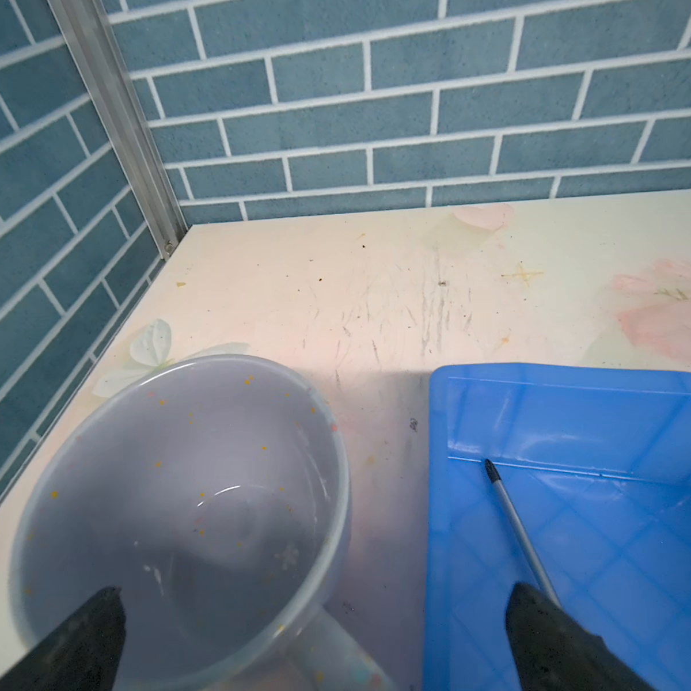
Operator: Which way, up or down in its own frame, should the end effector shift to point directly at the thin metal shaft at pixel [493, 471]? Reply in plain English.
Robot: For pointing at the thin metal shaft at pixel [493, 471], the required vertical shift in the gripper's own frame is down.
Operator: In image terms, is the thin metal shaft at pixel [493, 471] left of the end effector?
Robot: no
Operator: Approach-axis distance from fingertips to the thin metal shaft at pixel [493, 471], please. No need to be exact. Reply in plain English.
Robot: The fingertips would come level with the thin metal shaft at pixel [493, 471] after a forward move of 9 cm.
